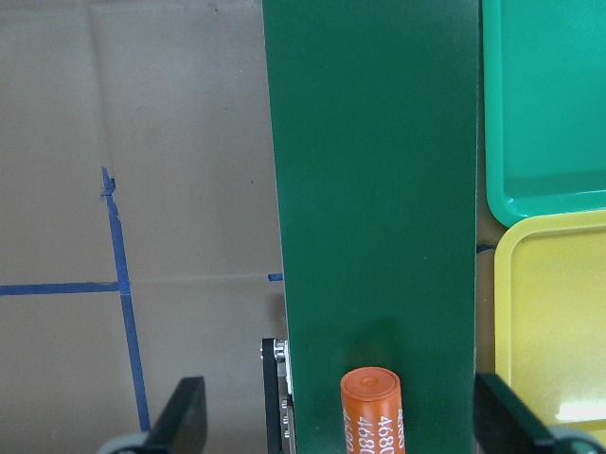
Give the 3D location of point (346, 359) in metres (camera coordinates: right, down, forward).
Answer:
(0.030, 0.109, 0.350)

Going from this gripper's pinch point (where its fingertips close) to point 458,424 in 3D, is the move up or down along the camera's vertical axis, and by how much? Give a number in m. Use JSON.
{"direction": "down", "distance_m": 0.106}

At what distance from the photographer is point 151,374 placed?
432mm

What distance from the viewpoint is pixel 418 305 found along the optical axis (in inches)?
13.44

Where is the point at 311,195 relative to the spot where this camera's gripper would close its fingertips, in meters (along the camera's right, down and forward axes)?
(-0.009, -0.081, 0.164)

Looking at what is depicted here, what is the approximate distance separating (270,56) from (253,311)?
9.14 inches

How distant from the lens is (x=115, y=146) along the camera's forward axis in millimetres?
389

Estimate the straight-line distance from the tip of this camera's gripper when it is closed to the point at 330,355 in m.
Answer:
0.194

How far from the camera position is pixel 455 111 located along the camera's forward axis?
311mm

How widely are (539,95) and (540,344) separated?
0.234 m

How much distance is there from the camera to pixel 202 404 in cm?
14.0

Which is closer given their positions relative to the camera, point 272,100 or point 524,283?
point 272,100

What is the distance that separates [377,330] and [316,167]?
137 mm

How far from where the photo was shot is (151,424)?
443 millimetres

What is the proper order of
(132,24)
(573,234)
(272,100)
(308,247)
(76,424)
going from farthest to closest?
(76,424), (573,234), (132,24), (308,247), (272,100)

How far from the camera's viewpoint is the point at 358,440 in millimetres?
319

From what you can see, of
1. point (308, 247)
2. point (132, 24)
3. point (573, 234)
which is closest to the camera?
point (308, 247)

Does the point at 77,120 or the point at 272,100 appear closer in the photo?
the point at 272,100

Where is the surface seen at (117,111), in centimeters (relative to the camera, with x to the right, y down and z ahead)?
(-16.7, -9.9, 38.3)

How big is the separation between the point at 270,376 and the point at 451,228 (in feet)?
0.637

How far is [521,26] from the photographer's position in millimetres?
363

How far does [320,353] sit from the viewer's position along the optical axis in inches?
13.71

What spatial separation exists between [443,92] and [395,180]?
7.0cm

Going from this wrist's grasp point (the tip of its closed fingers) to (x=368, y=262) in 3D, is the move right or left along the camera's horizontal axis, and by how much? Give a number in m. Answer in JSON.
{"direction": "right", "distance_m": 0.035}

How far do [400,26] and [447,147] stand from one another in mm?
90

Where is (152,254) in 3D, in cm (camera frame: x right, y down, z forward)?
(-14.5, 2.9, 40.8)
